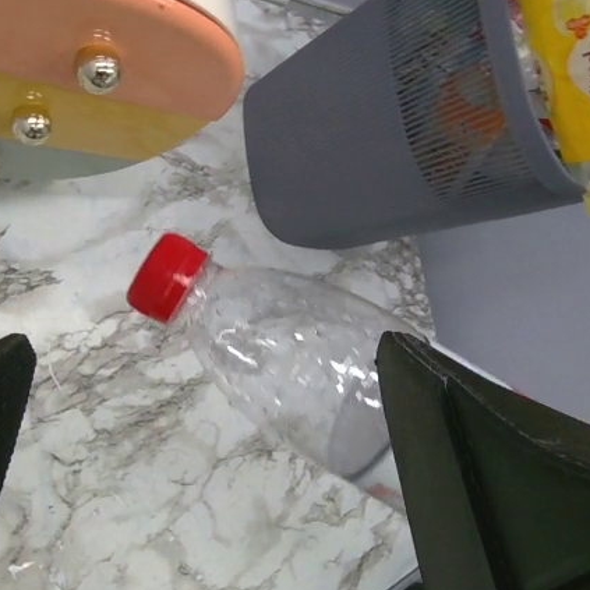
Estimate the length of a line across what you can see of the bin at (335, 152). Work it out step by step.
Actual span ≈ 21.6 cm
Edges: (360, 6), (428, 231)
Apparent span = sqrt((428 - 360)^2 + (231 - 6)^2) = 235 px
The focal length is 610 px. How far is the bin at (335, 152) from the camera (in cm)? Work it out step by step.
Depth = focal length * actual span / apparent span = 610 * 21.6 / 235 = 56.1 cm
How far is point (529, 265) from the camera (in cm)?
80.0
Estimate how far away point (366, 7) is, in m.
0.558
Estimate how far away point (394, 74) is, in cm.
50.8
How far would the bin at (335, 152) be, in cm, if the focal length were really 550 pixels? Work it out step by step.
Depth = focal length * actual span / apparent span = 550 * 21.6 / 235 = 50.6 cm
